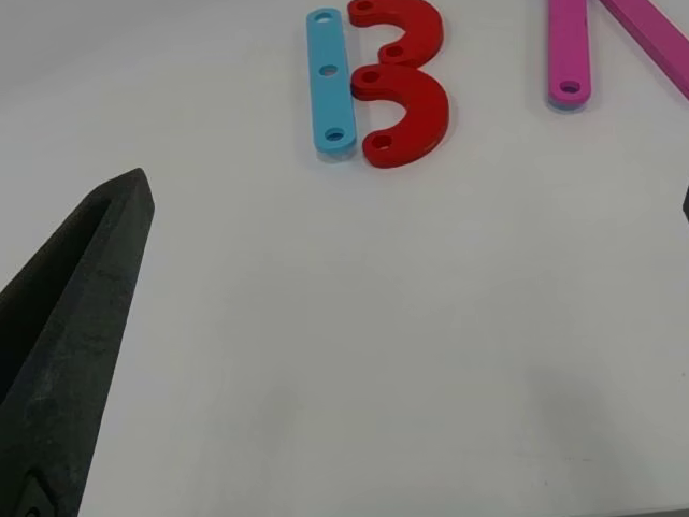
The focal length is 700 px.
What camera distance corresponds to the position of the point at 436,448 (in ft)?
0.749

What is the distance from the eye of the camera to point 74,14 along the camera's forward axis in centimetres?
44.8

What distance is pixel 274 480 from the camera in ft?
0.756

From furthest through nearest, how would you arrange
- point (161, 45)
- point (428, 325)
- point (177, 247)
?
point (161, 45), point (177, 247), point (428, 325)

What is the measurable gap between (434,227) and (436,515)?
0.116 meters

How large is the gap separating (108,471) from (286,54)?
23.7 centimetres

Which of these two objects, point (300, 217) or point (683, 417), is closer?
point (683, 417)

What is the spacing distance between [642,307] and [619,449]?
0.055m

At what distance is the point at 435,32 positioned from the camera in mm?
359

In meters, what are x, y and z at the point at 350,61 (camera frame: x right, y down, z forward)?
(0.004, -0.106, 0.367)

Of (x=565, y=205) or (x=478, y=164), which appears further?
(x=478, y=164)

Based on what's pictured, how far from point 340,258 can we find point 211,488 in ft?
0.328

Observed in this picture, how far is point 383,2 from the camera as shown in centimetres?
38.4

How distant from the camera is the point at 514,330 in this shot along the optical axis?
0.250 metres

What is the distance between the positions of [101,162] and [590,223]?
0.763ft

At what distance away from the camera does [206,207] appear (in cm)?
31.4

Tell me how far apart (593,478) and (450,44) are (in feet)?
0.778

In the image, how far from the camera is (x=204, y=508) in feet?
0.749

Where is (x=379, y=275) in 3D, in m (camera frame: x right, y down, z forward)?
(0.015, 0.006, 0.275)

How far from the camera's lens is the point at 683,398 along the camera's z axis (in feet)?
0.737

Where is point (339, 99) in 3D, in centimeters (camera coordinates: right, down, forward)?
(-0.2, -7.7, 33.0)

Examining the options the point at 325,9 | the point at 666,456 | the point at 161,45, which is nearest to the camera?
the point at 666,456

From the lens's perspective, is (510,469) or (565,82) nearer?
(510,469)
